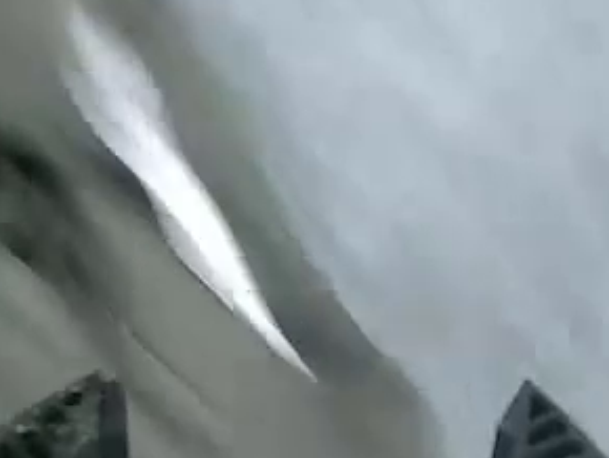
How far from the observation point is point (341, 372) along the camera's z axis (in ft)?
0.763

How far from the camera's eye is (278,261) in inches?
9.00

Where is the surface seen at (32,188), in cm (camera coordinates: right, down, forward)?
(-6.2, -1.0, 21.4)

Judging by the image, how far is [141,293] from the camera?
8.60 inches

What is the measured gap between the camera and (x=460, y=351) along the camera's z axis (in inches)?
9.57

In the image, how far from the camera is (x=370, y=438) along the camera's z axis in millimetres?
233

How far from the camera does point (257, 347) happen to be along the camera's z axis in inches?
8.92

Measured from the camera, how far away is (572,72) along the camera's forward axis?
10.07 inches

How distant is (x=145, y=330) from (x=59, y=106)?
0.055m

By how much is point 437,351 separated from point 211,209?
0.221 ft

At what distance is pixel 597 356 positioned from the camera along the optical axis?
0.255 m

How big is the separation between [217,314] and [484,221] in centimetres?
7.2

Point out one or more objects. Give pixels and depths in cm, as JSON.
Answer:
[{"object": "pale label", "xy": [158, 185], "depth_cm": 22.0}]

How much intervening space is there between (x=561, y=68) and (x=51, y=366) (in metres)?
0.148

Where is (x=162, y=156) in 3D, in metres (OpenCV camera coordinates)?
(-0.033, -0.017, 0.221)
